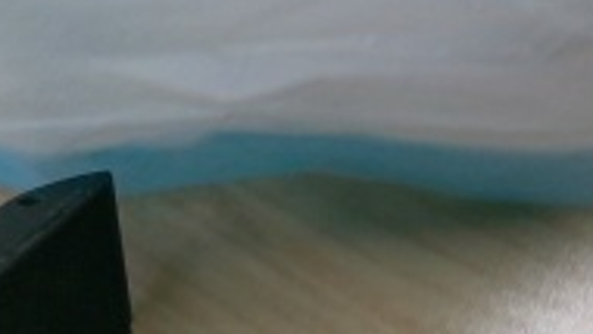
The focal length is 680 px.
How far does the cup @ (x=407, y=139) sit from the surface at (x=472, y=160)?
Not in view

How far is the surface at (x=525, y=204) from me, looking through this camera?
10.7 centimetres

Any blue hem in view?
Yes

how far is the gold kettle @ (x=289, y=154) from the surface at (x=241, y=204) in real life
Not visible

Depth reading at the surface at (x=341, y=235)?
11.0 centimetres

